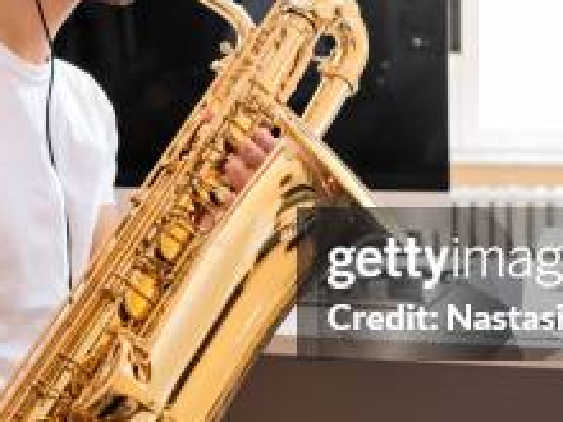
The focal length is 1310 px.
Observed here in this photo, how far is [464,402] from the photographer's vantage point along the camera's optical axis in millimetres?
2409

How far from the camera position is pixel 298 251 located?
1323 mm

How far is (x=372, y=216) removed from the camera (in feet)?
4.57

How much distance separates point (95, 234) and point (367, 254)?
0.31 m

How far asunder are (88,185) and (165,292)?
0.22 meters

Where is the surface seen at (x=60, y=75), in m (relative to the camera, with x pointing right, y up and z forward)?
(-0.25, 0.16, 1.49)

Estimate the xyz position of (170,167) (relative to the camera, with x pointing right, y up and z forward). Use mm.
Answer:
(-116, 45, 1365)

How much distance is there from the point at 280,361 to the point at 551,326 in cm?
89

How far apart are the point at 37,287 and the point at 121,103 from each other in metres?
0.97

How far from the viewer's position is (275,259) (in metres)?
1.30

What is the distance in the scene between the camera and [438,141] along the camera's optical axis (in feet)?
7.06

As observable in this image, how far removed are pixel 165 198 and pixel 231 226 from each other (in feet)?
0.29

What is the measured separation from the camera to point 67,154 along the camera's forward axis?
1.42 m

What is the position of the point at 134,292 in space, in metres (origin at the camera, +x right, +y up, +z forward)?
(-0.14, -0.08, 1.27)

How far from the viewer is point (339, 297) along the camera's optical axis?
1619mm

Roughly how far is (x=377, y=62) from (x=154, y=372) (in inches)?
41.4

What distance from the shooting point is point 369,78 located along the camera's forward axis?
215 cm

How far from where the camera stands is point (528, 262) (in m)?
1.71

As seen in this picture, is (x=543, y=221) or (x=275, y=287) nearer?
(x=275, y=287)

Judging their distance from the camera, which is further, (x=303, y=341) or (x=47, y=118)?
(x=303, y=341)
